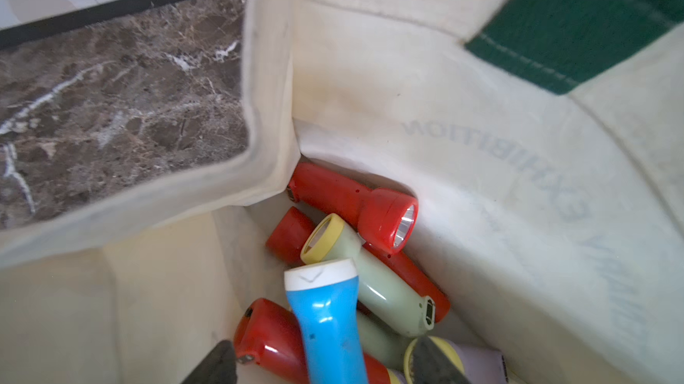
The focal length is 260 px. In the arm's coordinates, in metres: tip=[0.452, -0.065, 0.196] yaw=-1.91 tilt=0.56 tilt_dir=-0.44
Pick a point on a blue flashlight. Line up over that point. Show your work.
Blue flashlight: at (321, 285)
Spot straight below the gripper: (317, 305)
Offset right in the picture ≈ 0.001 m
Offset up in the picture ≈ 0.011 m
Picture right, in the arm's axes = (cos(yaw), sin(yaw)) = (cos(-1.91), sin(-1.91)) = (-0.333, -0.943)
Picture up, in the arm's axes = (-sin(yaw), cos(yaw)) = (0.943, -0.333)
Move = offset right · picture right + offset up · picture up = 0.001 · (-0.333, -0.943) + 0.011 · (0.943, -0.333) = (0.010, -0.005) m
Target = tip + move = (0.452, -0.065) + (0.010, -0.005) = (0.462, -0.070) m
Length of the move = √(0.010² + (-0.005)²) = 0.011 m
Lined up already (within 0.02 m)? 0.011 < 0.02, so yes
